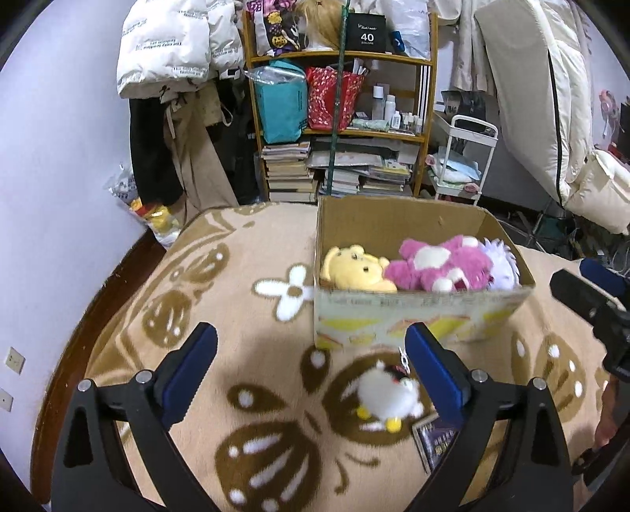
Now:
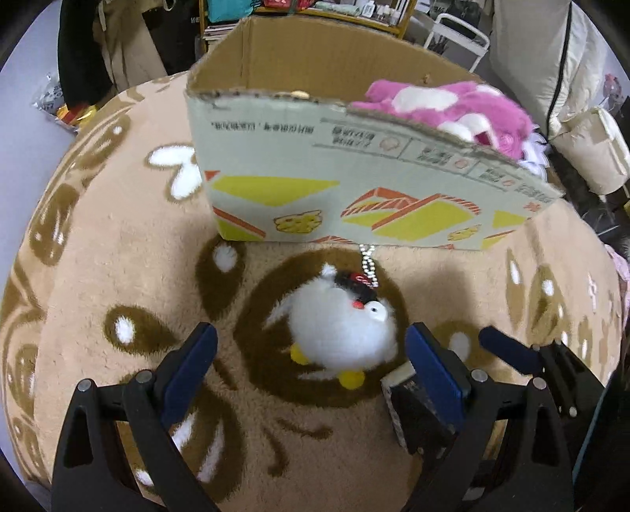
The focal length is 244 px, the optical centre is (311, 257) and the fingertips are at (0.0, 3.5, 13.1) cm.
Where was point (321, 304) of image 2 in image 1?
[376, 382]
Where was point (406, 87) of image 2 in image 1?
[422, 247]
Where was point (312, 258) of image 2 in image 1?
[370, 358]
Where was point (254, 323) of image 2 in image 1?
[335, 396]
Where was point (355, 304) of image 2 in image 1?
[395, 381]
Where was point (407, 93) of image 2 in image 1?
[421, 254]
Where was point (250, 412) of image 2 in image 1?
[328, 449]
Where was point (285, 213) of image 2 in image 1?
[355, 334]
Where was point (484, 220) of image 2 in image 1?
[476, 322]
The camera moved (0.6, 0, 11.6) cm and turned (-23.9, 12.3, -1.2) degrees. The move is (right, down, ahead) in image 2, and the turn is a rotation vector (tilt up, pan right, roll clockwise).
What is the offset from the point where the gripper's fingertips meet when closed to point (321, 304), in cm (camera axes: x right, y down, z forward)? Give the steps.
Match in image 1: (376, 382)
Lens distortion: too large to triangulate
Depth by eye ≈ 12.5 cm
Right of the camera = (x − centre x) × depth ÷ focal length = (321 − 311) × 12.5 ÷ 244 = 0.5 cm
Down from the camera = (y − centre y) × depth ÷ focal length = (304 − 257) × 12.5 ÷ 244 = 2.4 cm
Offset = (right, down, depth) − fingertips = (0.5, 2.4, 12.5) − (0.0, 3.5, 13.1) = (0.5, -1.1, -0.6) cm
Between the fingers? maybe
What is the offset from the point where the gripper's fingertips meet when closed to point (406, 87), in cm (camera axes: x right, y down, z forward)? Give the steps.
Match in image 1: (422, 247)
Lens distortion: too large to triangulate
Depth by eye ≈ 12.1 cm
Right of the camera ≈ 6.2 cm
Down from the camera ≈ -11.0 cm
Offset = (right, down, depth) − fingertips = (6.2, -11.0, 12.1) − (0.0, 3.5, 13.1) = (6.2, -14.5, -1.0) cm
Between the fingers? no
